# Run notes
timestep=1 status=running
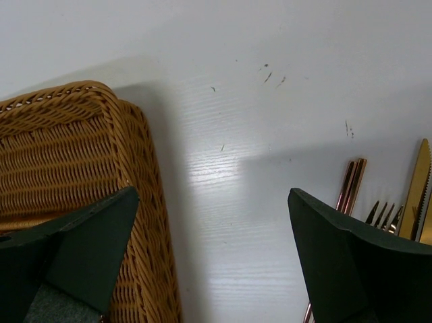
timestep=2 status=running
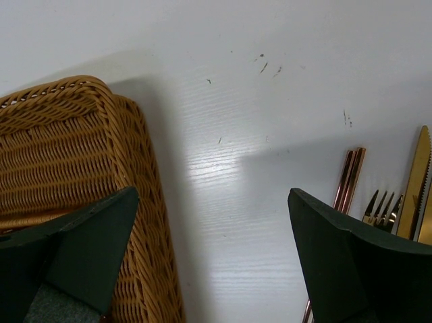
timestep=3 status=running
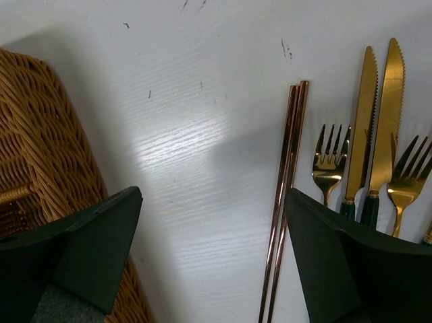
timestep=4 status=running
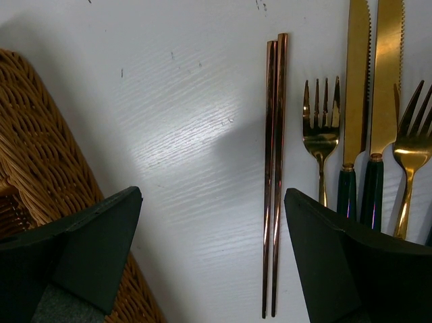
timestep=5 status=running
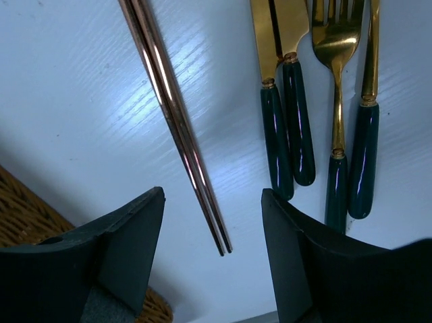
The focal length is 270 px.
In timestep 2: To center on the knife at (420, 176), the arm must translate right.
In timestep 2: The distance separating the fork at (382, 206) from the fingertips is sixteen centimetres.
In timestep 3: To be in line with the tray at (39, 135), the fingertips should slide thirteen centimetres left.
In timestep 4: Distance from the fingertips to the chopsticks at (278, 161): seven centimetres.
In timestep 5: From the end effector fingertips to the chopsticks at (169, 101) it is seven centimetres.
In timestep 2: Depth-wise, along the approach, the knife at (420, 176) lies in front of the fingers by five centimetres.
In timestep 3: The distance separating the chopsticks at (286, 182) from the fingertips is nine centimetres.
